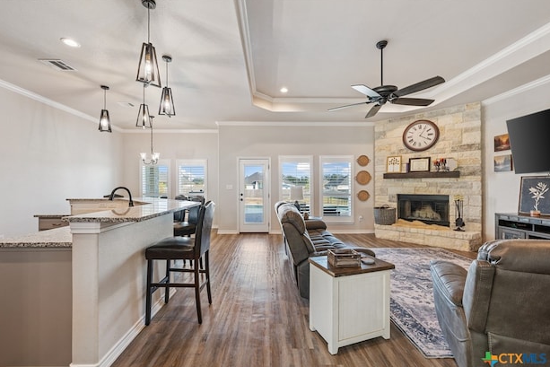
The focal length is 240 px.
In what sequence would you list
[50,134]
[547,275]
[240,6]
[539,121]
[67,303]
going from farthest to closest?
1. [50,134]
2. [539,121]
3. [240,6]
4. [67,303]
5. [547,275]

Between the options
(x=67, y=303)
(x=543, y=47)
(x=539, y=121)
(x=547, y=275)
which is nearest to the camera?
(x=547, y=275)

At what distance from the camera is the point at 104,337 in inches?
65.5

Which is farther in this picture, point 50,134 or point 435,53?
point 50,134

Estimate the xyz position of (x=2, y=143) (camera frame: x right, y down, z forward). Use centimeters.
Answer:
(-436, -65, 376)

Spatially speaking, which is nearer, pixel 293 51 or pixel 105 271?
pixel 105 271

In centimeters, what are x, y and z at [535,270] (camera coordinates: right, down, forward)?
(130, 44, 121)

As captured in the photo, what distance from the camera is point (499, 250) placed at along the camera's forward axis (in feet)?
4.09

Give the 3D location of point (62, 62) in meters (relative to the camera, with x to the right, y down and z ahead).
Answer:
(-2.87, -1.63, 3.19)

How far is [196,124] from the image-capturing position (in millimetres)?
6553

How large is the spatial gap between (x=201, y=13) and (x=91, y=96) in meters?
3.55

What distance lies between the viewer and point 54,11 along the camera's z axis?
2251 millimetres

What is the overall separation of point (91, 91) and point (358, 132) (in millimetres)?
5897

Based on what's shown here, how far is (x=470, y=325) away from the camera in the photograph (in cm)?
136

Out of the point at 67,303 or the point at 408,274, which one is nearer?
the point at 67,303

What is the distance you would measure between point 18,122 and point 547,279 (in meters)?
6.60

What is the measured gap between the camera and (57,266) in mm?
1629

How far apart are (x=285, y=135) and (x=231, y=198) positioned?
221 centimetres

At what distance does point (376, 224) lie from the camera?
5.74 meters

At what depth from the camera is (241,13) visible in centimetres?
248

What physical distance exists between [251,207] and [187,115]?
2798mm

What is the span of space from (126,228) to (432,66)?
4869 millimetres

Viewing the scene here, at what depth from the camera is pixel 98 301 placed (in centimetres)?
160
